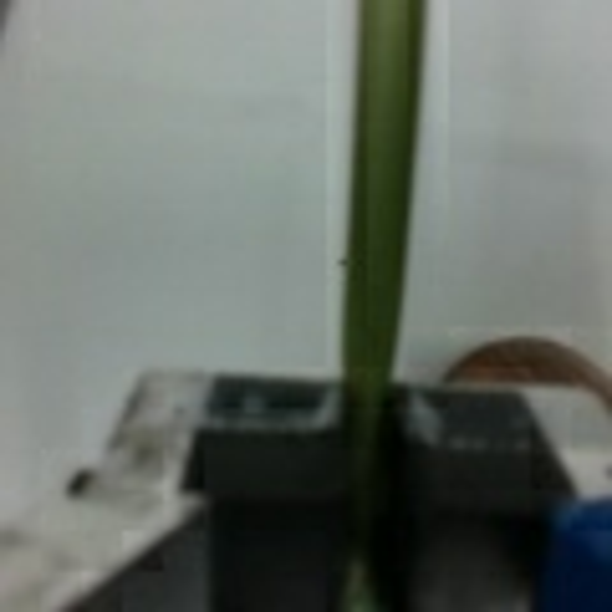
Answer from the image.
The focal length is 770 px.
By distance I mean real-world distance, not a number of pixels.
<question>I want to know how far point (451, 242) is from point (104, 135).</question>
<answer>Straight line: 15.0 centimetres.</answer>
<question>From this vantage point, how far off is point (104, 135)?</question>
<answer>Close to 31.3 centimetres.</answer>
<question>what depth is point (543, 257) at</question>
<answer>It's 33.6 centimetres away.</answer>
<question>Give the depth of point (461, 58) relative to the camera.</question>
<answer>Roughly 31.2 centimetres from the viewpoint.</answer>
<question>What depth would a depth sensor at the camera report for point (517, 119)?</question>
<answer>Maybe 32.0 centimetres.</answer>
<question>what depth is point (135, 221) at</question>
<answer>About 32.3 centimetres.</answer>
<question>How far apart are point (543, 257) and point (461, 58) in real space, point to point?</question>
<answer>I get 9.0 centimetres.</answer>
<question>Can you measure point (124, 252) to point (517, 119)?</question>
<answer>About 17.2 centimetres apart.</answer>
